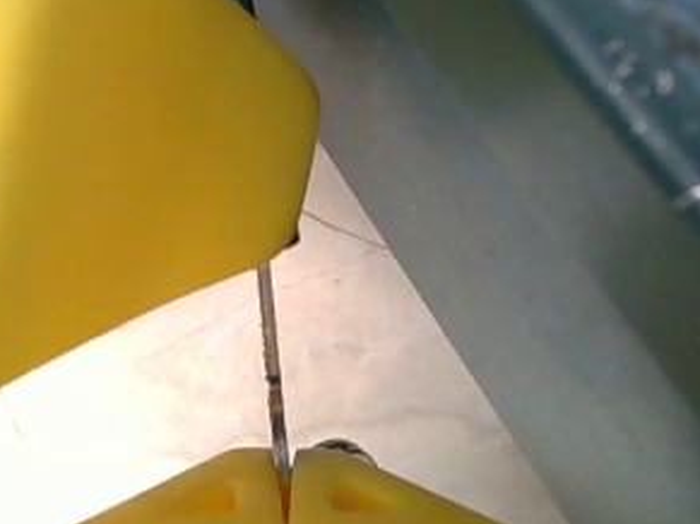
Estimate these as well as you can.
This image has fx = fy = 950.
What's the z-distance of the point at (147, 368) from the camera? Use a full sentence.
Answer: Measured from the camera, the point at (147, 368) is 145 mm away.
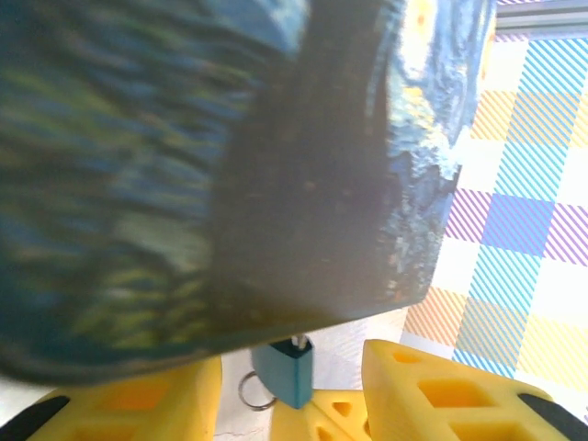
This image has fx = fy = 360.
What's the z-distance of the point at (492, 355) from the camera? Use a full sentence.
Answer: Measured from the camera, the point at (492, 355) is 559 mm away.
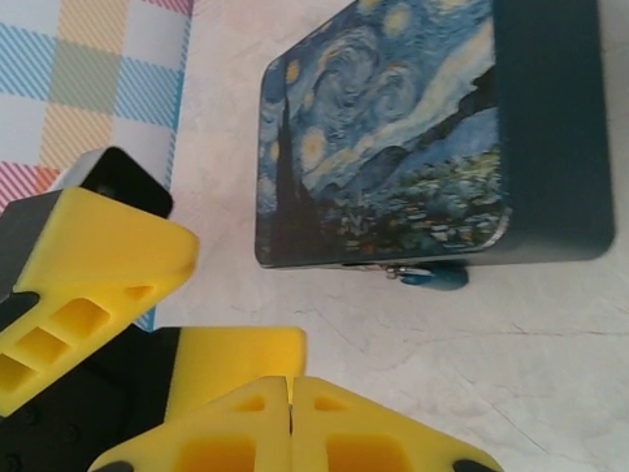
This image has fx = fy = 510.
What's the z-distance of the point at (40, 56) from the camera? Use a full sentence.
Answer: Measured from the camera, the point at (40, 56) is 640 mm away.
